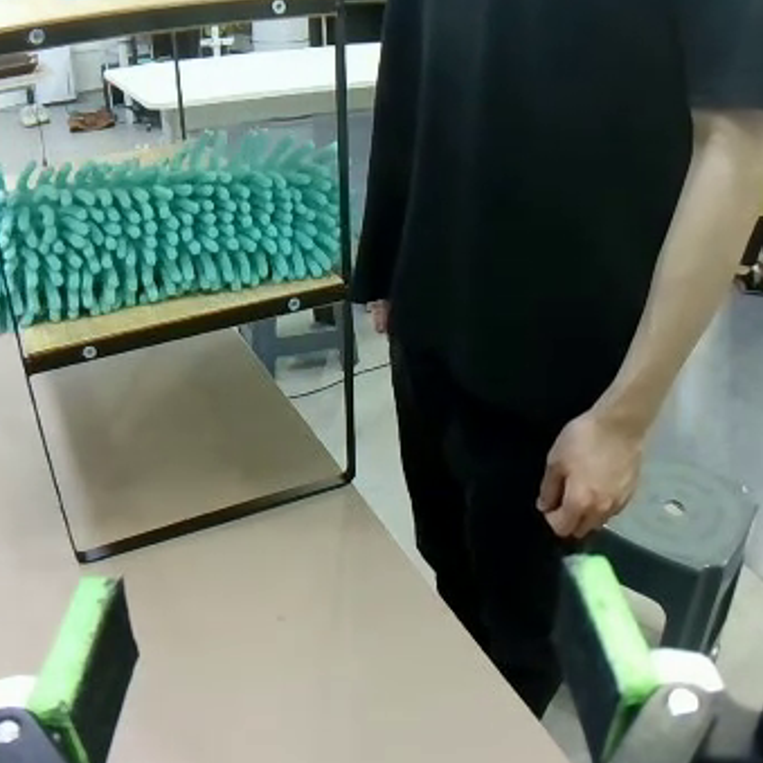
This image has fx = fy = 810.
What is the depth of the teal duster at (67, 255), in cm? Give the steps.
True span ≈ 9.4 cm
Edge pixels: (56, 169), (76, 319)
Apparent span = √((76 − 56)² + (319 − 169)²) = 151 px
Depth = focal length × true span / apparent span = 810 × 9.4 / 151 = 50.4 cm
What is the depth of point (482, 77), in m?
0.579
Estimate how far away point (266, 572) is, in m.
0.514
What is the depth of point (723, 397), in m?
2.126
